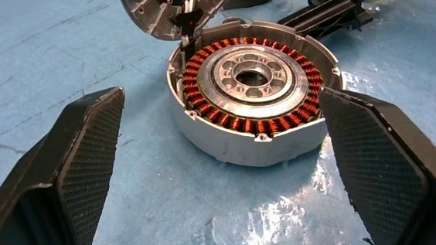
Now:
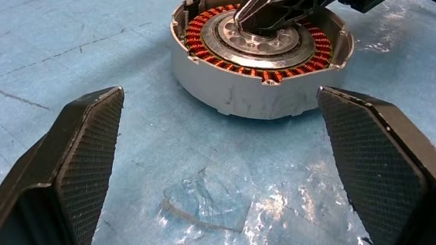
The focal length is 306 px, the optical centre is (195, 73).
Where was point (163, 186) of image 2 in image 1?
[174, 242]
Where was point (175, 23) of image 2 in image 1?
[171, 69]
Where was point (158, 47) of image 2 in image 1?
[158, 84]
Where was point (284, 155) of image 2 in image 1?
[285, 199]
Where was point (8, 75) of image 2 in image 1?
[16, 128]
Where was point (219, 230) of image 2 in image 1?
out of view
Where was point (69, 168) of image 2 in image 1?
on the gripper
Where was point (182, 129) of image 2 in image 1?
[187, 177]
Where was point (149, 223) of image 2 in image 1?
out of view
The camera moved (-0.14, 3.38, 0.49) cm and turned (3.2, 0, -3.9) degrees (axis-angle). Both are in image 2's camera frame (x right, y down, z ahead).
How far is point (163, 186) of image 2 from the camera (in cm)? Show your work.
Same point in image 1: (174, 242)
Lens distortion: small
With the camera's turn undone = (174, 242) rotated by (-3.2, 0, 3.9) degrees = (161, 263)
Shift in y = 263 − 186 = 77 px
Pixels from centre = 263 − 73 = 190 px
Depth = (focal length × move down − pixels from centre × move ahead) ÷ shift = (306 × 3.38 − 190 × 0.49) ÷ 77 = (1034.28 − 93.1) ÷ 77 = 941.18 ÷ 77 = 12.2 cm
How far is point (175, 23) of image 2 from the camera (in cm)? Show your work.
Same point in image 1: (171, 69)
Lens distortion: small
With the camera's turn undone = (171, 69) rotated by (-3.2, 0, 3.9) degrees = (171, 84)
Shift in y = 84 − 23 = 61 px
Pixels from centre = 84 − 73 = 11 px
Depth = (focal length × move down − pixels from centre × move ahead) ÷ shift = (306 × 3.38 − 11 × 0.49) ÷ 61 = (1034.28 − 5.39) ÷ 61 = 1028.89 ÷ 61 = 16.9 cm
